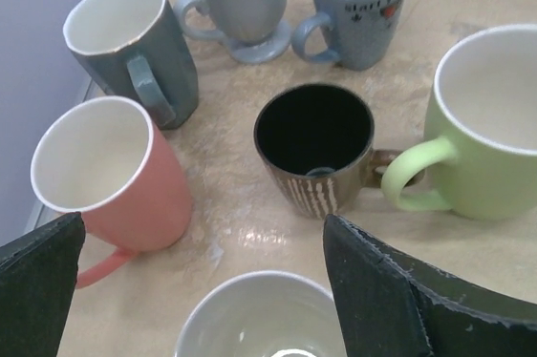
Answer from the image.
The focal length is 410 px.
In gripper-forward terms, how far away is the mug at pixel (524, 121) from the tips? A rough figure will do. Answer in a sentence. The forward offset of the mug at pixel (524, 121) from the gripper's fingertips along the tool axis is 9 cm.
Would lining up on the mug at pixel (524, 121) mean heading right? Yes
